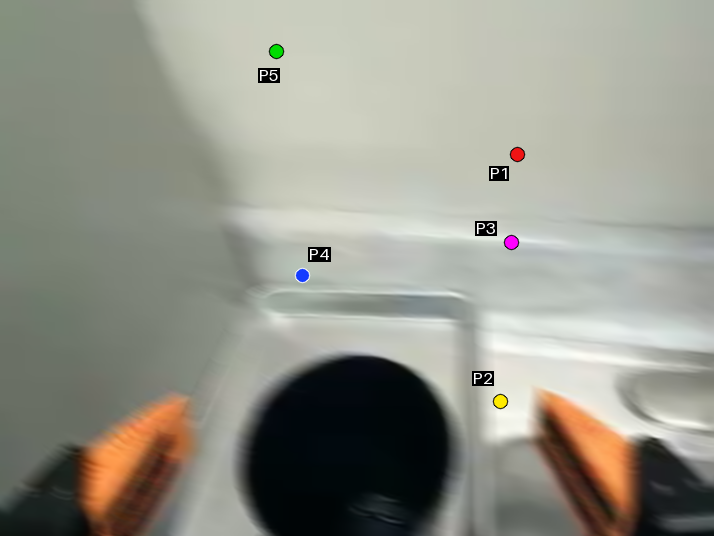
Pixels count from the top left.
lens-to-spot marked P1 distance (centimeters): 35.7
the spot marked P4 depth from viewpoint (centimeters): 45.1
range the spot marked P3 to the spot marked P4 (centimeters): 20.6
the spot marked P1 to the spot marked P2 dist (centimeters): 20.4
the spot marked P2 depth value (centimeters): 36.2
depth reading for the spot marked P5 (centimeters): 34.6
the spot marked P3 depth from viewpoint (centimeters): 38.3
